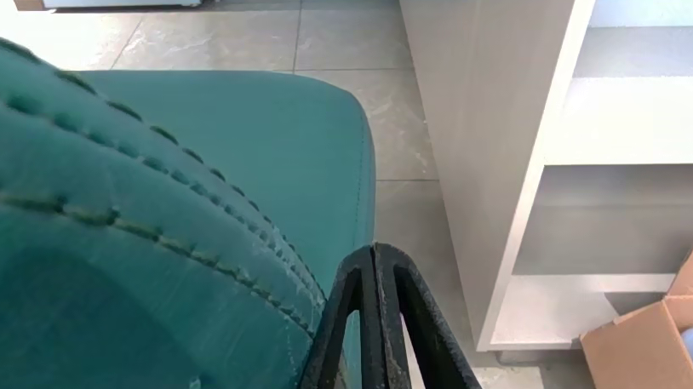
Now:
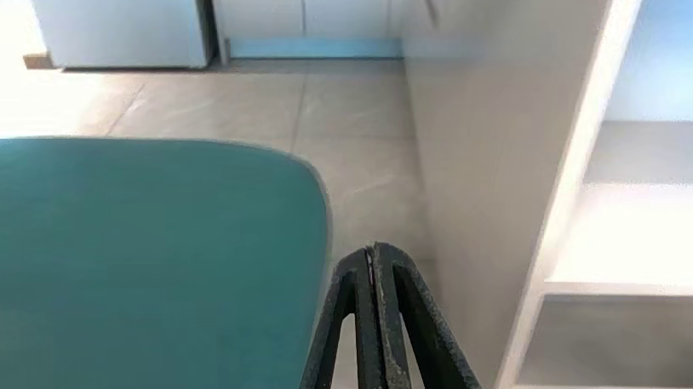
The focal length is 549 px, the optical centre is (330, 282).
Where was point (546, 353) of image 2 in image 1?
[541, 249]
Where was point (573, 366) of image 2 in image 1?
[564, 259]
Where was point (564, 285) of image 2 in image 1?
[561, 156]
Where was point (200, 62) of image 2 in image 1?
[194, 0]
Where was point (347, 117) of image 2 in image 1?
[344, 50]
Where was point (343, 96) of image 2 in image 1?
[338, 31]
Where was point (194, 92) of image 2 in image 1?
[190, 30]
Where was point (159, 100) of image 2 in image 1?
[156, 38]
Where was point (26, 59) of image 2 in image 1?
out of view
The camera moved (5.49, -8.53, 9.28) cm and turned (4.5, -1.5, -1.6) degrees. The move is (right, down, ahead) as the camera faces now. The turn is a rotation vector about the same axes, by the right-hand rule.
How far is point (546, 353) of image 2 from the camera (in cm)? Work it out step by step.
Same point in image 1: (541, 249)
Lens distortion: small
With the camera's turn undone = (541, 249) rotated by (-4.5, 1.5, 1.6) degrees = (558, 298)
Shift in y = 298 - 353 = -55 px
Pixels from centre = 298 - 282 = 16 px
Depth = (focal length * move down - pixels from centre * move ahead) / shift = (549 * (-8.53) - 16 * 9.28) / (-55) = (-4682.97 - 148.48) / (-55) = -4831.45 / (-55) = 87.8 cm
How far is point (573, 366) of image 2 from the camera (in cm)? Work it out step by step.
Same point in image 1: (564, 259)
Lens distortion: small
With the camera's turn undone = (564, 259) rotated by (-4.5, 1.5, 1.6) degrees = (581, 309)
Shift in y = 309 - 366 = -57 px
Pixels from centre = 309 - 282 = 27 px
Depth = (focal length * move down - pixels from centre * move ahead) / shift = (549 * (-8.53) - 27 * 9.28) / (-57) = (-4682.97 - 250.56) / (-57) = -4933.53 / (-57) = 86.6 cm
